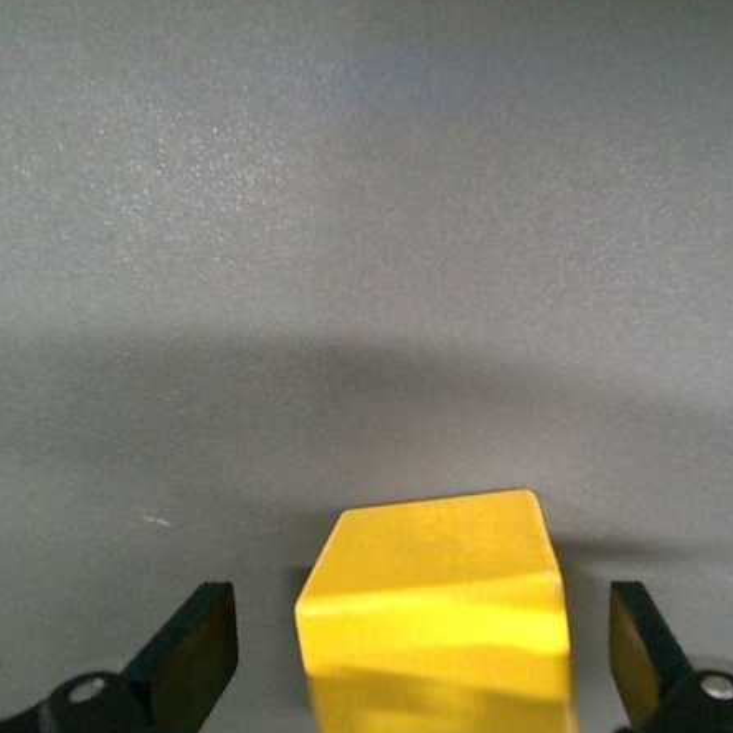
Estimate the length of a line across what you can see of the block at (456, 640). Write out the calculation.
Physical span ~ 4.8 cm
Opposite edges: (304, 659), (566, 628)
Span in the image = sqrt((566 - 304)**2 + (659 - 628)**2) = 264 px
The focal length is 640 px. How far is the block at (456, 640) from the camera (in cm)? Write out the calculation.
Depth = focal length * physical span / span in the image = 640 * 4.8 / 264 = 11.6 cm
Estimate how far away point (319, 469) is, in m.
0.16
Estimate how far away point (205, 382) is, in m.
0.16
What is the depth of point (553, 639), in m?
0.12
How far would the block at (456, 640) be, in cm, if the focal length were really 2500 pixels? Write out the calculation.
Depth = focal length * physical span / span in the image = 2500 * 4.8 / 264 = 45.5 cm
